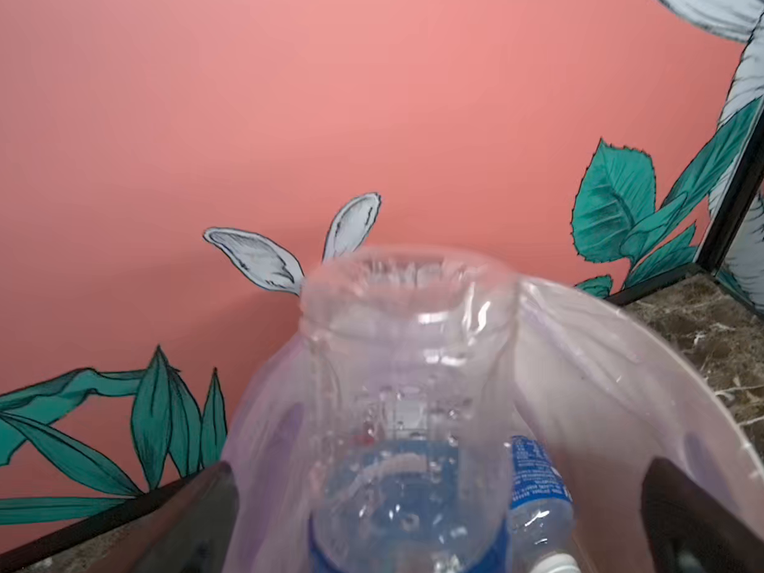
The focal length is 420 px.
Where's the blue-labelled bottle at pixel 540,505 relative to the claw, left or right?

right

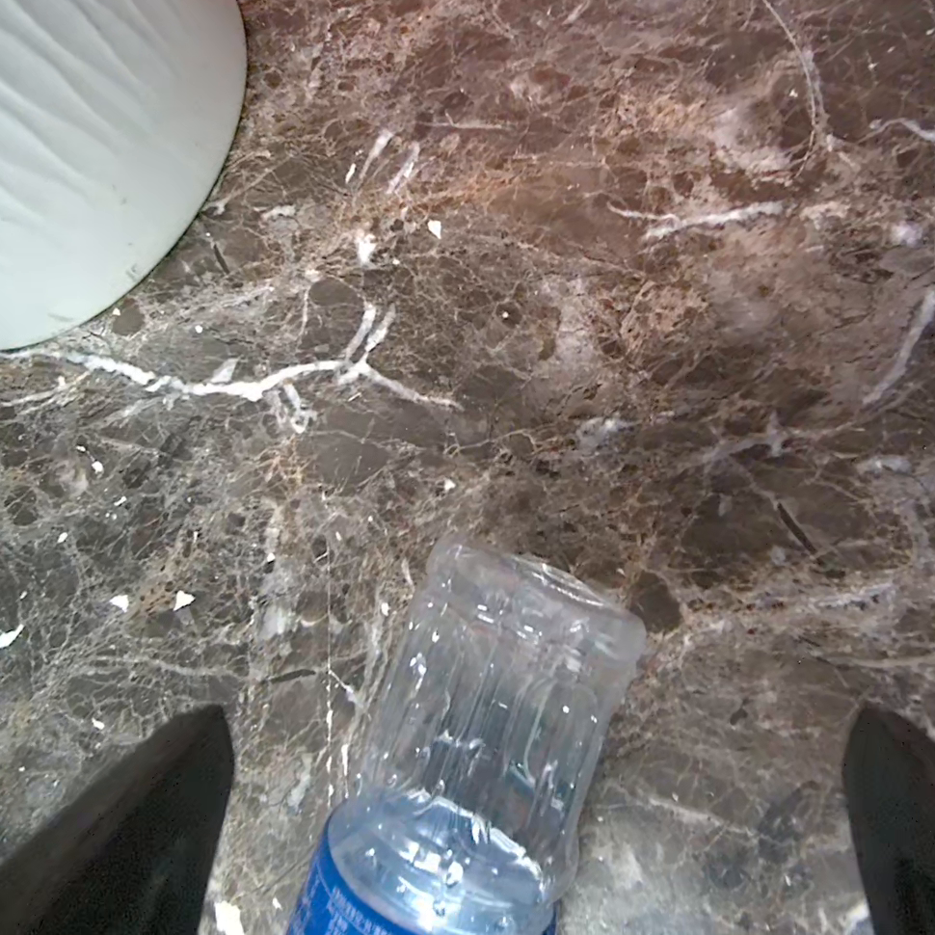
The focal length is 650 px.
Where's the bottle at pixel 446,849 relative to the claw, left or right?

left

